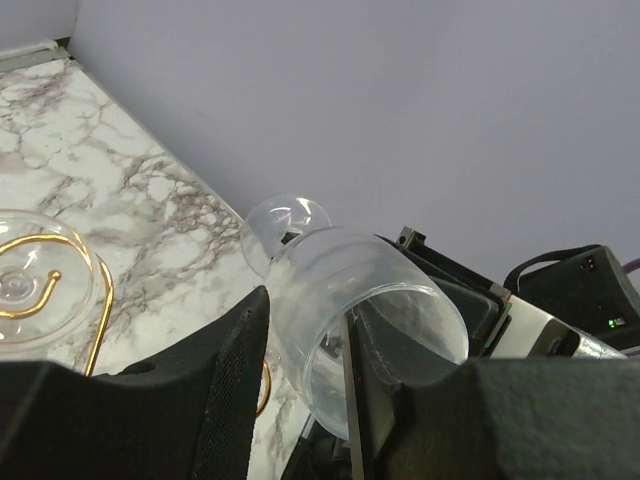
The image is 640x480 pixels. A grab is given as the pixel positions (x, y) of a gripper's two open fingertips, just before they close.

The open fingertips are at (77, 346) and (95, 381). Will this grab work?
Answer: Yes

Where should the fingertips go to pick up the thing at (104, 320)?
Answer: [[83, 338], [108, 344]]

